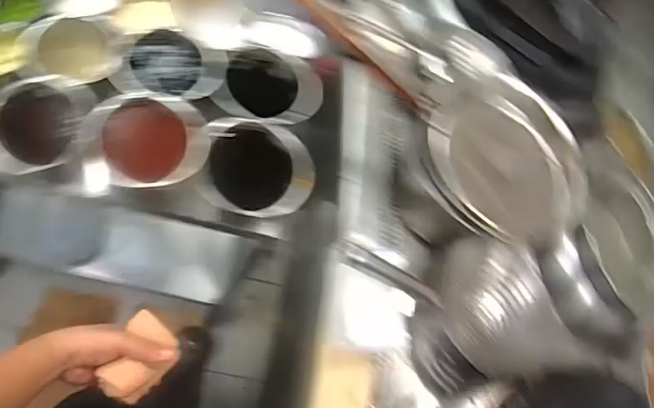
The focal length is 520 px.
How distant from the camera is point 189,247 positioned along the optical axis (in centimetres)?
124.9

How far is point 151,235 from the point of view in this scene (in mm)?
1130

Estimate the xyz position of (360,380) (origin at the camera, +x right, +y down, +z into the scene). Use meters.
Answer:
(0.058, 0.254, 0.738)

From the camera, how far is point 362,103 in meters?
0.99

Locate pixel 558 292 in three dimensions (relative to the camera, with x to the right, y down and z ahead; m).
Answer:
(0.487, 0.152, 0.982)

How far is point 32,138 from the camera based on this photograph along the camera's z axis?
65.4 centimetres

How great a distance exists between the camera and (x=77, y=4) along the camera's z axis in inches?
31.41

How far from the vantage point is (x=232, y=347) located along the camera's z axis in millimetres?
1479

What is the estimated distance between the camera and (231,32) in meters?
0.89

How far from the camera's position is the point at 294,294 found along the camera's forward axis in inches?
47.00

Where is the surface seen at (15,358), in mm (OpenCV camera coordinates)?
(-295, 147, 415)

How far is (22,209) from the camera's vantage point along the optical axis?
93.5 centimetres
